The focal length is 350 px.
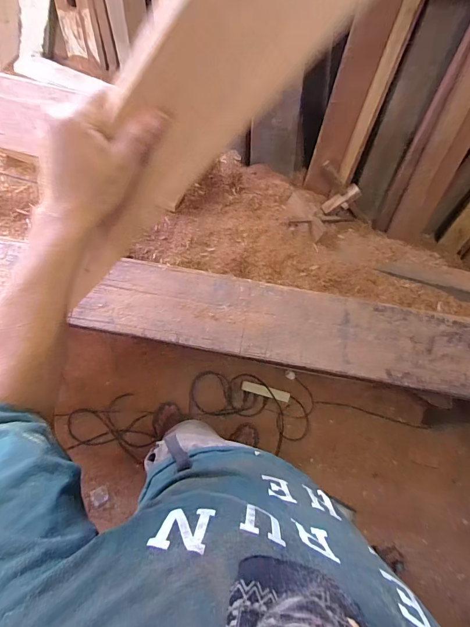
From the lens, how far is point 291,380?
1510mm

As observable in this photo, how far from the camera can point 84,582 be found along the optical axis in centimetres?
21.3

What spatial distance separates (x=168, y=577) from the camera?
0.226 meters

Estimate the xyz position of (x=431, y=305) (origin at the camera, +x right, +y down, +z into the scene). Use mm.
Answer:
(662, -26, 1176)

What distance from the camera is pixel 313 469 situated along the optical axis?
154.1 cm

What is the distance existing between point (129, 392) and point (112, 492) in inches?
15.74

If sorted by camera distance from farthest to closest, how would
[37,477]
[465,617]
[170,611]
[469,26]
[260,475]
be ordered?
[465,617], [469,26], [260,475], [37,477], [170,611]

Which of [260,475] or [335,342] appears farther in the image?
[335,342]

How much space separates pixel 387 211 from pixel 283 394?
32.84 inches

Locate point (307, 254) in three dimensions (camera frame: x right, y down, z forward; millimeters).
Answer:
(241, -197, 1161)

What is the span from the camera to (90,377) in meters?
1.562

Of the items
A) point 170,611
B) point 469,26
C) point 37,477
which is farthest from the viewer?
point 469,26

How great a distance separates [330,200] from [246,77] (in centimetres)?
103.7

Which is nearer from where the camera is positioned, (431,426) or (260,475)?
(260,475)

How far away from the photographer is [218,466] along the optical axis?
0.490 meters

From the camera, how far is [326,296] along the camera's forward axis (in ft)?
2.967

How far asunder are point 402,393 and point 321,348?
0.865m

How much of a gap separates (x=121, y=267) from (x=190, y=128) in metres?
0.648

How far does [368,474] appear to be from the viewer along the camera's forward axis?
156.6 cm

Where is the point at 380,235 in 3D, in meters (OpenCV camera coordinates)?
(0.568, -0.306, 1.363)

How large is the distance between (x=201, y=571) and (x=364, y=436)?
151.0 cm

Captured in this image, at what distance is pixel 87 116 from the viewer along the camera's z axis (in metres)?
0.302

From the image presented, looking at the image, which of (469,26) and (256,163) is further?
(256,163)
